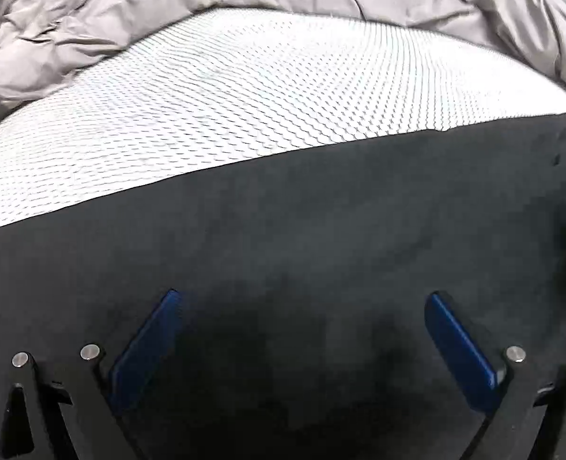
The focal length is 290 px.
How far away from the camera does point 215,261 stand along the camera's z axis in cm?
15.2

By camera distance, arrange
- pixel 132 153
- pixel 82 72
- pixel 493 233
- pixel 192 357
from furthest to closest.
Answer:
1. pixel 82 72
2. pixel 132 153
3. pixel 493 233
4. pixel 192 357

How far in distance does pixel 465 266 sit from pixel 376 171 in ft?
0.28

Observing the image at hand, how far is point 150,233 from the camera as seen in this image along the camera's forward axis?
0.16 m

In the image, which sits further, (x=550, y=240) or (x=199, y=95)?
(x=199, y=95)

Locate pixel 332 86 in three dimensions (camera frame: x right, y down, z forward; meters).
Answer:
(0.049, -0.145, 0.267)

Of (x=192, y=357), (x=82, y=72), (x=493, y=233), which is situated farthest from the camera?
(x=82, y=72)

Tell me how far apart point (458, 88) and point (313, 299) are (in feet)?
1.05

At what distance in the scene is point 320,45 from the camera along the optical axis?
0.31 metres

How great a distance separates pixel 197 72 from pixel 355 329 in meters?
0.30

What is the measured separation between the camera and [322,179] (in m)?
0.18

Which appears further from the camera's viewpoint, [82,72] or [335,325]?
[82,72]

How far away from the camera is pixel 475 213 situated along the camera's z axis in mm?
170

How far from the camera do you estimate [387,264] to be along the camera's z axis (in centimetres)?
15.3

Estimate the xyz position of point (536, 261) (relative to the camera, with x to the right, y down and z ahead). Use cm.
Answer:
(18.1, 2.7, 15.0)

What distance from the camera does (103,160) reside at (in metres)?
0.22

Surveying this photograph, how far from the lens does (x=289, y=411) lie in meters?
0.12

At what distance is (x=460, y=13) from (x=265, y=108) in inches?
18.04

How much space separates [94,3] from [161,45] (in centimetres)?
17.9

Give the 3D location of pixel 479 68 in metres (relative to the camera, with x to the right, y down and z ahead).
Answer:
(0.301, -0.245, 0.321)

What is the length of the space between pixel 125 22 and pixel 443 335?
506 millimetres

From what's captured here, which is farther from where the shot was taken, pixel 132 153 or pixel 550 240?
pixel 132 153

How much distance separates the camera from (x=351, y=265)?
0.15 m
